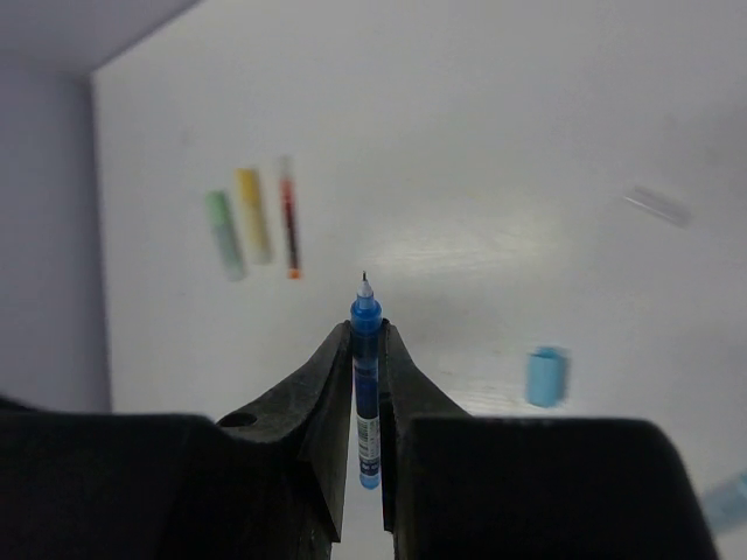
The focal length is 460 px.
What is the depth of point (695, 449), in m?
0.316
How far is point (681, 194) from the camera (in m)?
0.316
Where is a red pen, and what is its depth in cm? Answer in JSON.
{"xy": [288, 216], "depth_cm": 51.9}
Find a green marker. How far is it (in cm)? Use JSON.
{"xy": [224, 233], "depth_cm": 57.6}
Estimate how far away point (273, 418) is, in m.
0.075
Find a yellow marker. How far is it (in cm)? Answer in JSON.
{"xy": [252, 214], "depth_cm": 54.8}
